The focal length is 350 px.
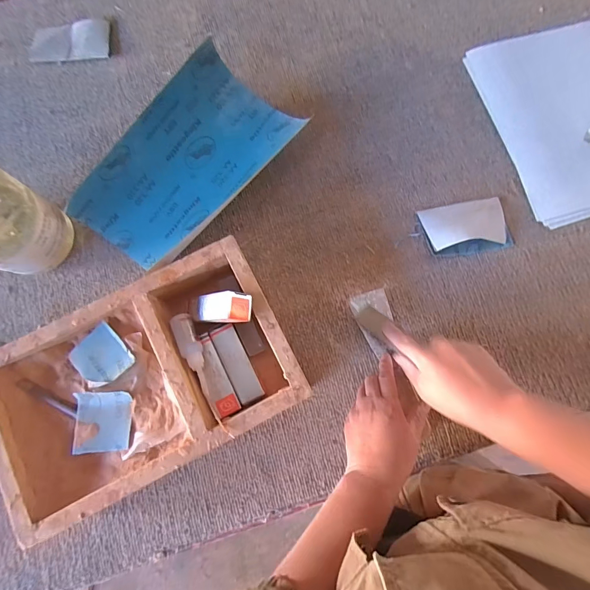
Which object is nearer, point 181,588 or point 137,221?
point 137,221

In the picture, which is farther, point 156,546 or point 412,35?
point 412,35

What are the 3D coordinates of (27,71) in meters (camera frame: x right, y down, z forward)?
(-0.394, -0.328, 0.511)

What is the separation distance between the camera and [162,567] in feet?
3.396

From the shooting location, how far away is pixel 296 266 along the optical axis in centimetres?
45.5

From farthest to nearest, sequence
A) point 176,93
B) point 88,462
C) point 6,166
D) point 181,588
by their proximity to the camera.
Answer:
point 181,588 > point 6,166 > point 176,93 > point 88,462

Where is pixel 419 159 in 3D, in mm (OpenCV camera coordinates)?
(173, -188, 484)

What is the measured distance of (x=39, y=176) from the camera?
48.5cm

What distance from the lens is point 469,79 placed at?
50.5 cm

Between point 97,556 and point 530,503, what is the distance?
0.458 meters

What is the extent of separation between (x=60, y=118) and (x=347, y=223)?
0.441m

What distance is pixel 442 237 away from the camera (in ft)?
1.444

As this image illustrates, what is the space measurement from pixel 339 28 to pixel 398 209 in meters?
0.302

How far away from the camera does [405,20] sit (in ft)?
1.722

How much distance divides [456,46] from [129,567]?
2.653 ft

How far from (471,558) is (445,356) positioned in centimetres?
16.9

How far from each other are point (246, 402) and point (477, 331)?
297mm

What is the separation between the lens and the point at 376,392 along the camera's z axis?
1.252ft

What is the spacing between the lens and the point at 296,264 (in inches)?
17.93

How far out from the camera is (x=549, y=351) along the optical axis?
43.2 cm

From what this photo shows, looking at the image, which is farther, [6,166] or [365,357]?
[6,166]

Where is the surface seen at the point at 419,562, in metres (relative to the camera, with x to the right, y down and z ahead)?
(0.071, 0.151, 0.196)

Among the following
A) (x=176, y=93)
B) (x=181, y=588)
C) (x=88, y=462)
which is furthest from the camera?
(x=181, y=588)
